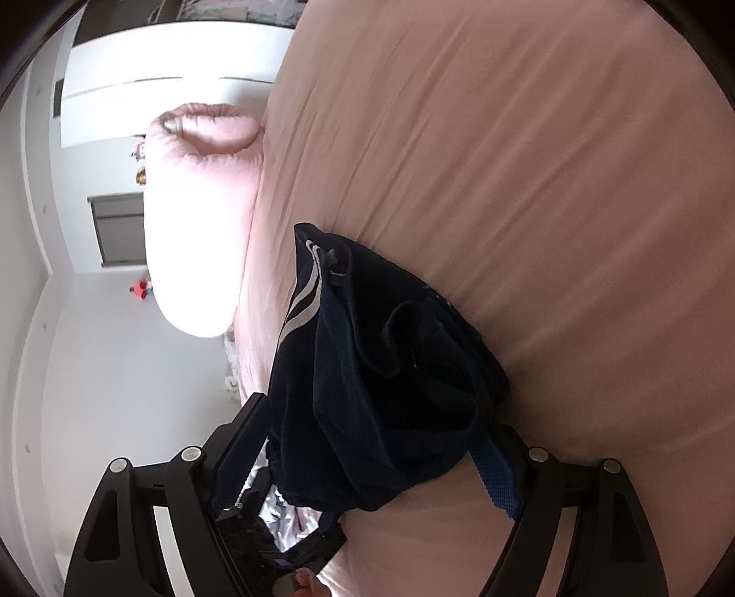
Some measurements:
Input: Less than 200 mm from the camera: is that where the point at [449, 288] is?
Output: yes
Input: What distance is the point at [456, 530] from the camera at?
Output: 109 mm
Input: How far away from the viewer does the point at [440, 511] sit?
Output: 123 mm
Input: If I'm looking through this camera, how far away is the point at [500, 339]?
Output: 95 mm
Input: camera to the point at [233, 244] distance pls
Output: 769 mm
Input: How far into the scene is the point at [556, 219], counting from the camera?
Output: 71 mm
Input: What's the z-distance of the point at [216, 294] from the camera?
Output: 889 mm
